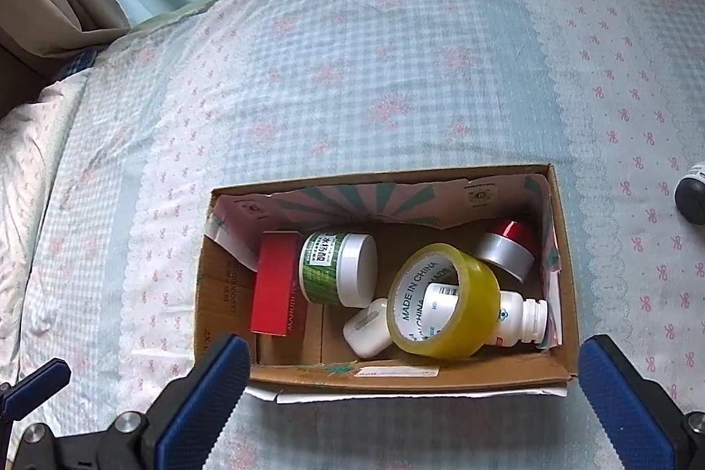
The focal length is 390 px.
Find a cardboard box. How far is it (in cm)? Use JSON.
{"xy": [404, 207], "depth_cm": 36.0}
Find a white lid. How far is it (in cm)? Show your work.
Location: (358, 253)
Edge pixels: (355, 306), (358, 234)
Apparent size = sqrt((358 - 355)^2 + (306 - 234)^2) = 72 px
Real size ≈ 6.4 cm
Distance = focal length * real size / apparent size = 390 * 6.4 / 72 = 34.7 cm
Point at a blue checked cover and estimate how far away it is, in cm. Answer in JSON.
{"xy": [623, 69], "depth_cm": 40.5}
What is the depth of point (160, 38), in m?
0.627
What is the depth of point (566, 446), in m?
0.301
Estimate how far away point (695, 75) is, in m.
0.381
